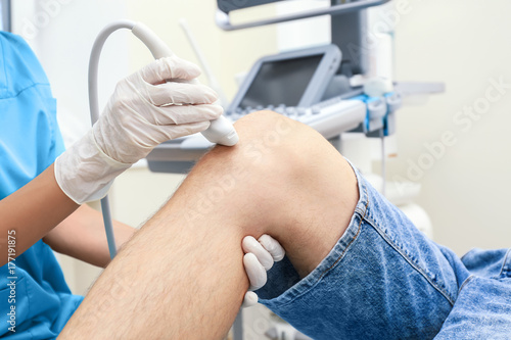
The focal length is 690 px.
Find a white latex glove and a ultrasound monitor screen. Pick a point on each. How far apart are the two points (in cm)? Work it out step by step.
White latex glove: at (137, 126), depth ≈ 79.2 cm
Ultrasound monitor screen: at (281, 82), depth ≈ 134.9 cm
Offset in the image plane ≈ 22.4 cm
Depth offset = 134.9 - 79.2 = 55.7 cm
Total distance = sqrt(offset in the image plane^2 + depth offset^2) = sqrt(22.4^2 + 55.7^2) = 60.0 cm
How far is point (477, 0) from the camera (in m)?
1.517
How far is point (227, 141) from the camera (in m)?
0.768
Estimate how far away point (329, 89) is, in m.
1.291
